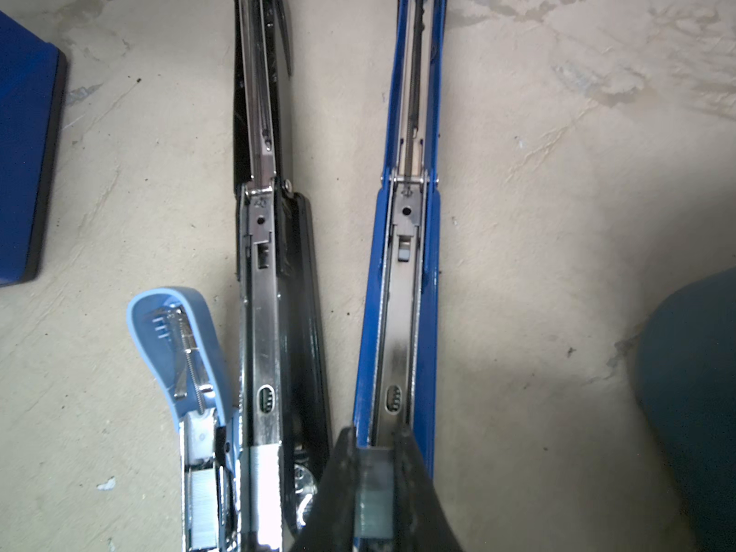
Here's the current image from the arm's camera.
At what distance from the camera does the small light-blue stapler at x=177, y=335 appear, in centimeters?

13.6

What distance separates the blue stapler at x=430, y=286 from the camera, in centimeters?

13.1

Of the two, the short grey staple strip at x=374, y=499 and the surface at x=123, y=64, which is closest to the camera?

short grey staple strip at x=374, y=499

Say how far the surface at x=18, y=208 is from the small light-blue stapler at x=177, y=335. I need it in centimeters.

13.1

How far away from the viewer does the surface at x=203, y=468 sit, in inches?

5.2

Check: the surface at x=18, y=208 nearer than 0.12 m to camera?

no

